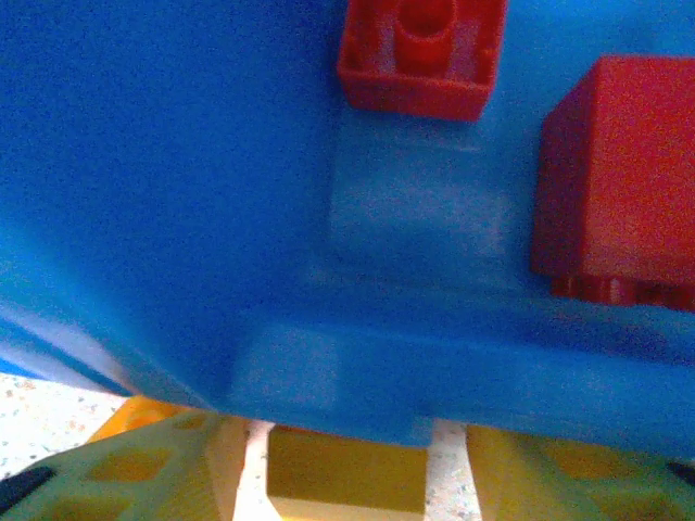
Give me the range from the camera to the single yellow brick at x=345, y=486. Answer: 3.2 inches
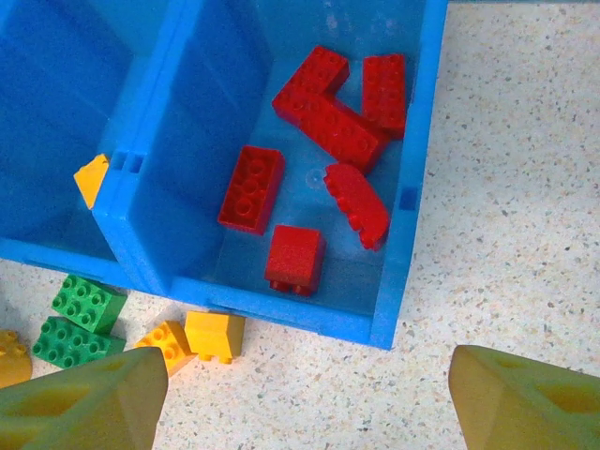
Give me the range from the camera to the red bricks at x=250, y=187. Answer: 11.0 inches
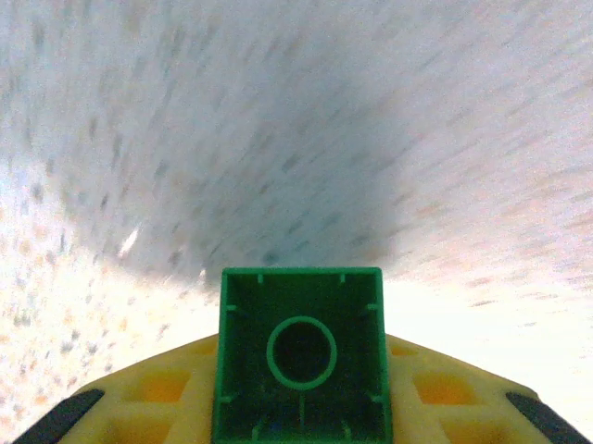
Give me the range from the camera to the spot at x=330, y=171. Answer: 3.8 inches
